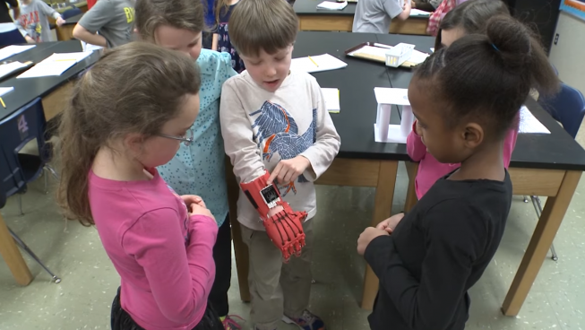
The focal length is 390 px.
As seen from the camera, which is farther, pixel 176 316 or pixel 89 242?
pixel 89 242

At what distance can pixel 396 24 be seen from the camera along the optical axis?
3156 millimetres

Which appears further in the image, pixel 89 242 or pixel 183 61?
pixel 89 242

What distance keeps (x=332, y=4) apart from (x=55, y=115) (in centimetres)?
243

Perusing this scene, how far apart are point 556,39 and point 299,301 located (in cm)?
355

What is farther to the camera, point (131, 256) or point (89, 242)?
point (89, 242)

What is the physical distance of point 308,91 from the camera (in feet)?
3.50

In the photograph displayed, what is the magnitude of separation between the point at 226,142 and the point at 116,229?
429mm

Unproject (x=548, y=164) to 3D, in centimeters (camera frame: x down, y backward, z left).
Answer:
(0, -112, -74)

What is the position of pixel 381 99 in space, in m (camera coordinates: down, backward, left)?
(-0.20, -1.17, -0.27)

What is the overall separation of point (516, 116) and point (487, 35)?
0.45 ft

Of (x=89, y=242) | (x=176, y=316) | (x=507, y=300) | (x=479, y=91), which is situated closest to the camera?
(x=479, y=91)

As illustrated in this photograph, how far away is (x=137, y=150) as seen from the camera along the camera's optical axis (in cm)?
64

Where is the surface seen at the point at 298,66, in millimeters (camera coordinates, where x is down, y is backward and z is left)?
(-461, -1825, -30)

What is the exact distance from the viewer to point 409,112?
1191 mm

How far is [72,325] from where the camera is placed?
4.88 ft

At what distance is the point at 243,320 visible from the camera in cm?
150

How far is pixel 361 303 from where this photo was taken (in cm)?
155

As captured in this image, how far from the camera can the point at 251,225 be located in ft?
3.70

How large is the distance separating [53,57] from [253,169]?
6.33 feet

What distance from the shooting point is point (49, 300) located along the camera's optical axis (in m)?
1.59

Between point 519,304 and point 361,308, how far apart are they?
581 millimetres

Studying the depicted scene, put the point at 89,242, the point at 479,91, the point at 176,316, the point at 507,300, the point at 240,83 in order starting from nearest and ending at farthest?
the point at 479,91
the point at 176,316
the point at 240,83
the point at 507,300
the point at 89,242
